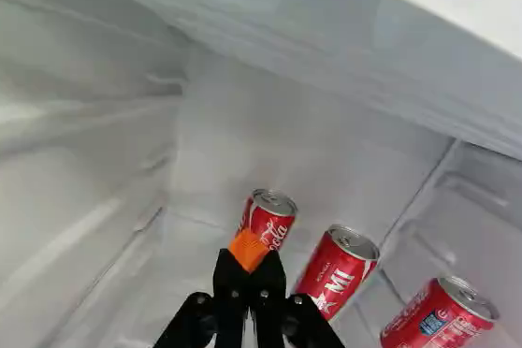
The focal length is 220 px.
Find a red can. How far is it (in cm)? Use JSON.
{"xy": [270, 212], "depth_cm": 22.8}
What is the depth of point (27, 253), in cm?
12.4
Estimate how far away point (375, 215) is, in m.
0.354
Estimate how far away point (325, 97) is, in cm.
27.8
